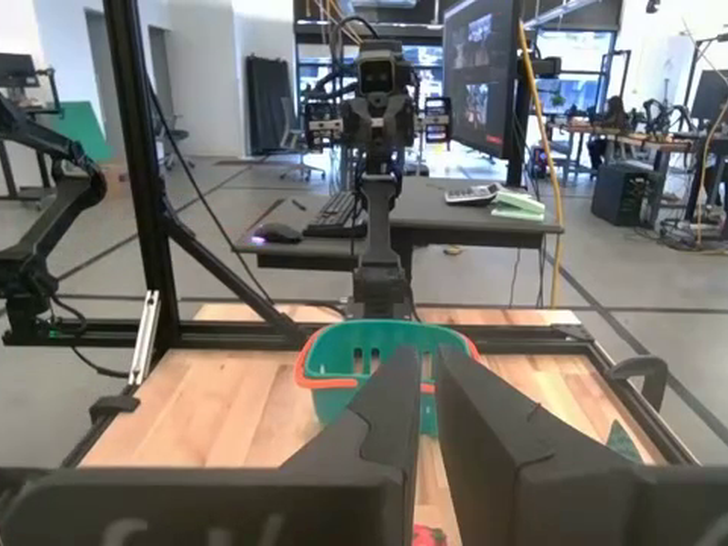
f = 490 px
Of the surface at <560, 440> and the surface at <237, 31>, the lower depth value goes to the surface at <560, 440>.
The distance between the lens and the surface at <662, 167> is 4.20 meters.
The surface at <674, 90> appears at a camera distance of 4.53 meters.
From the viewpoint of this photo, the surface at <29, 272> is 0.81 meters away.
